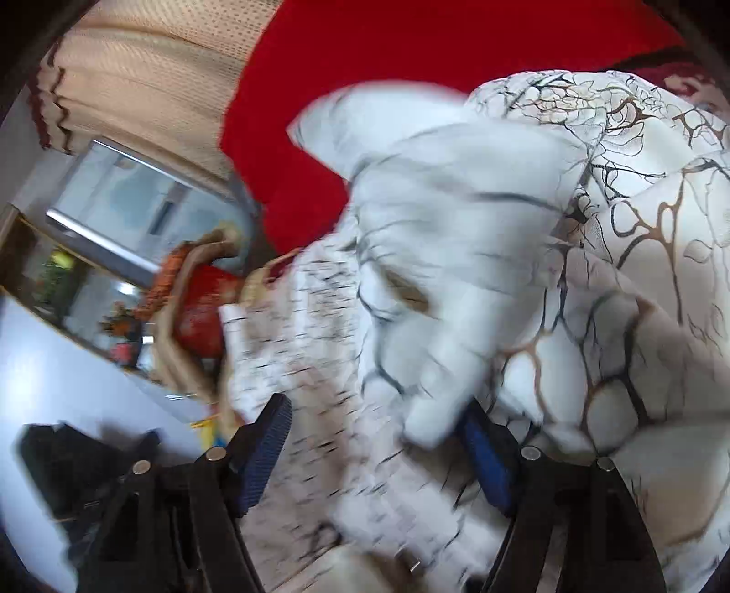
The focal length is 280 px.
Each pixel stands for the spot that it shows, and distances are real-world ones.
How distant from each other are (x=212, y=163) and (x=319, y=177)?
2.938ft

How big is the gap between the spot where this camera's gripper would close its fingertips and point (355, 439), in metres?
0.095

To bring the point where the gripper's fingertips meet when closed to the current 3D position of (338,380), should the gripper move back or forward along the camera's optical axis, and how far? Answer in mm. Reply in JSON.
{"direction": "forward", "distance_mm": 133}

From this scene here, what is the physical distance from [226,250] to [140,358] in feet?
2.970

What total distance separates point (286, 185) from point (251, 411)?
0.597 meters

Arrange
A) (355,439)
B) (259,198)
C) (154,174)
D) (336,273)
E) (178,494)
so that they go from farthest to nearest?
(154,174), (259,198), (336,273), (355,439), (178,494)

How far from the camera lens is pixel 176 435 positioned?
45.23 inches

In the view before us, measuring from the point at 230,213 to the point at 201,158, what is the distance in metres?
0.338

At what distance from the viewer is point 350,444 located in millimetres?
207

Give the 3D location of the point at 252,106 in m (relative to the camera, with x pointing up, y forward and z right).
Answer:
(0.582, 0.548, -0.320)

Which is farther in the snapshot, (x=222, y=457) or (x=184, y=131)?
(x=184, y=131)

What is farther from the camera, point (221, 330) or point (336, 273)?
point (221, 330)

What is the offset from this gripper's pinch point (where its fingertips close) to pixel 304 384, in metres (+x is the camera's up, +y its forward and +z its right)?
(-0.029, 0.144, -0.068)

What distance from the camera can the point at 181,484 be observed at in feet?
0.204

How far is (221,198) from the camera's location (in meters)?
1.184

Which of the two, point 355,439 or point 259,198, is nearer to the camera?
point 355,439

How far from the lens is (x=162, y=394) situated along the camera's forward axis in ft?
3.736

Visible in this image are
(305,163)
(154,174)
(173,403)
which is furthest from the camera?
(173,403)

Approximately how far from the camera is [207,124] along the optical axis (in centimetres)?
81.0

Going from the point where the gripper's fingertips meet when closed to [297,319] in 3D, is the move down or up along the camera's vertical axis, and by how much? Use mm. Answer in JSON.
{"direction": "up", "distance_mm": 37}

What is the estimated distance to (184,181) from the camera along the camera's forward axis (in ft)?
3.466

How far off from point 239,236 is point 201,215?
40.8cm

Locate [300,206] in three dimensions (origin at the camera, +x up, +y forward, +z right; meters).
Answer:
(0.290, 0.662, -0.178)

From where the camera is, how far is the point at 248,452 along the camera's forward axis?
0.079m

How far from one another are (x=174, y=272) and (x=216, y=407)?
18.43 inches

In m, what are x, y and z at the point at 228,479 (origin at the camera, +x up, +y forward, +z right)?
(-0.049, 0.069, -0.044)

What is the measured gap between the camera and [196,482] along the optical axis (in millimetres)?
61
